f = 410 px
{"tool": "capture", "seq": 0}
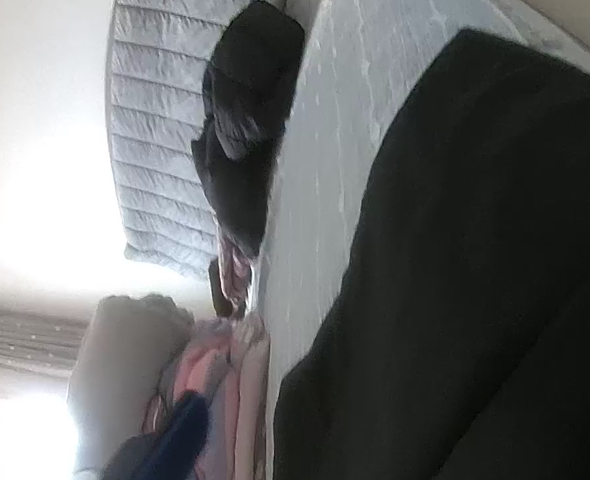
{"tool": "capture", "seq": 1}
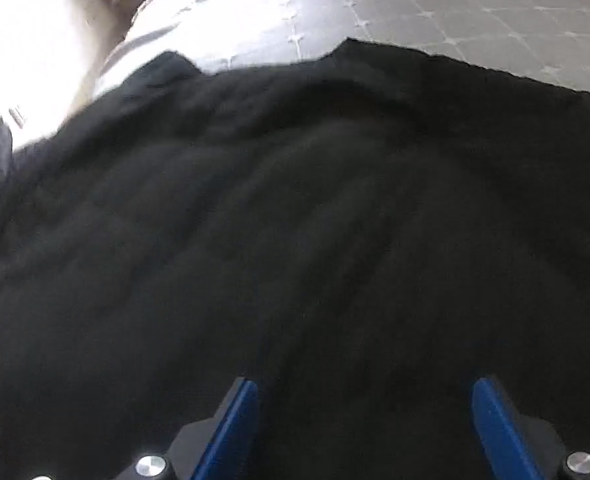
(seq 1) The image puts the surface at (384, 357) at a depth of 0.17 m.
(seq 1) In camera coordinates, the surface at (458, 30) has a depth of 0.39 m.
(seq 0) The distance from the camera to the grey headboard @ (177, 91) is 1.31 m.
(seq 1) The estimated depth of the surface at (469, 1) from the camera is 0.44 m.
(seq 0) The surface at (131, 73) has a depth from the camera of 1.29 m.
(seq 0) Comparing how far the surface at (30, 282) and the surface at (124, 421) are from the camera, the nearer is the surface at (124, 421).
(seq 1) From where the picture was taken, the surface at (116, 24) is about 1.83 m away.
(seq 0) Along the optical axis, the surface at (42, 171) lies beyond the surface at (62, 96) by 0.29 m.
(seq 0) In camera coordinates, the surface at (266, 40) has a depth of 0.68 m.
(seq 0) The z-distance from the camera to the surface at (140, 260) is 2.08 m.
